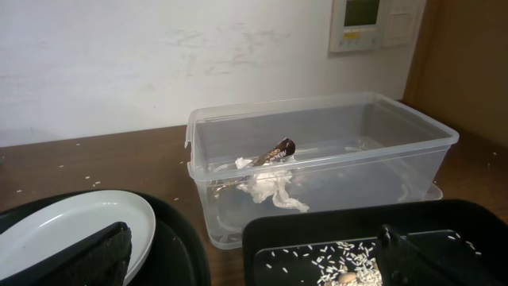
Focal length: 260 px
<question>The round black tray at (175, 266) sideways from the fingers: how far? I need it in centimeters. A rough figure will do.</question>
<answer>left by 8</answer>
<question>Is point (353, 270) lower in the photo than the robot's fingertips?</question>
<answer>Yes</answer>
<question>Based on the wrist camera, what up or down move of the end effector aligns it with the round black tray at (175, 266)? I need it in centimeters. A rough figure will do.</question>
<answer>down by 17</answer>
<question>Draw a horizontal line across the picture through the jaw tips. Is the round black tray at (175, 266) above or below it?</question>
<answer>Below</answer>
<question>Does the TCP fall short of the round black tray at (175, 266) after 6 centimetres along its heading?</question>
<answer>Yes</answer>
